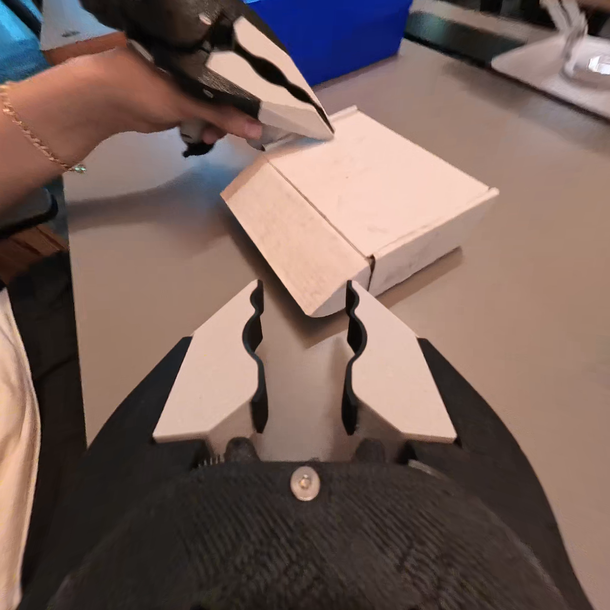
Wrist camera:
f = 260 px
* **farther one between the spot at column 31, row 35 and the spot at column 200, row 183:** The spot at column 31, row 35.
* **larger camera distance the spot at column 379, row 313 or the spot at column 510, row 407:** The spot at column 510, row 407.
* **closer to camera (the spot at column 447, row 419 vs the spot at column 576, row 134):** The spot at column 447, row 419.
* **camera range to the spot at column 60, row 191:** 632 mm.
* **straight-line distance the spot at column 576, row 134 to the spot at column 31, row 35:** 3757 mm.
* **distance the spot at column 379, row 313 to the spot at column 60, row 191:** 872 mm.
